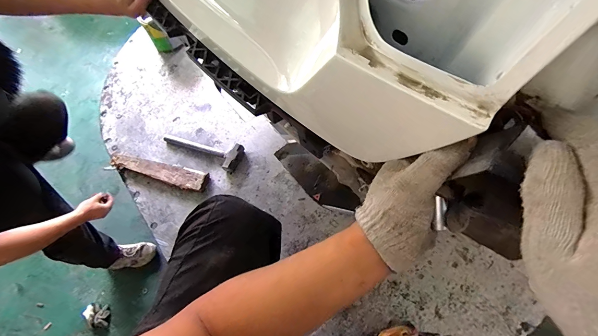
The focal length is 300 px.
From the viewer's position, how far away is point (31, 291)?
1490 mm

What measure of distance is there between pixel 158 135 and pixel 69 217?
0.421 meters

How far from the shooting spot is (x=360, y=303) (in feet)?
2.813

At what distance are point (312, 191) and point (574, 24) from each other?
1.464 metres

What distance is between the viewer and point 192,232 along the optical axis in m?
0.463

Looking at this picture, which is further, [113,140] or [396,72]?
[113,140]

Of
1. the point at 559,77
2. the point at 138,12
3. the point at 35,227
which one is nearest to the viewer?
the point at 559,77

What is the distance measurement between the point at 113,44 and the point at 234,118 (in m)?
1.802

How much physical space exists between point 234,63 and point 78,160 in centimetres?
176.7

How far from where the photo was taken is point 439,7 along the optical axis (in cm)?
23.5

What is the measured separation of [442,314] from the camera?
82.8 centimetres

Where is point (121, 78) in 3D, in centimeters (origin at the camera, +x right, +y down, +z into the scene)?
(-81.2, -41.0, 135.3)

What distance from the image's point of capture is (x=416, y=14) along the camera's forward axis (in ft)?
0.824

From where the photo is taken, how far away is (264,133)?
1143 millimetres

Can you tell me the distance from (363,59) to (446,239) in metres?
0.861

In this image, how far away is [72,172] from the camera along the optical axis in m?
1.719

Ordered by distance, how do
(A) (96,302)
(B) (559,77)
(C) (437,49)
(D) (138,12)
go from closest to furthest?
1. (B) (559,77)
2. (C) (437,49)
3. (D) (138,12)
4. (A) (96,302)

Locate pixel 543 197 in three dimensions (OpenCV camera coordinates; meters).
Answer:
(0.145, 0.017, 0.175)

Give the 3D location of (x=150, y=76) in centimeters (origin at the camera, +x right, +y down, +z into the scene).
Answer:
(-67.3, -41.3, 133.8)

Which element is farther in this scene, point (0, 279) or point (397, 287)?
point (0, 279)

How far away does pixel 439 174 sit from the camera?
24.4cm

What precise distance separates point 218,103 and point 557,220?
119.9 cm

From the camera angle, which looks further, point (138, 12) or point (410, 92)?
point (138, 12)
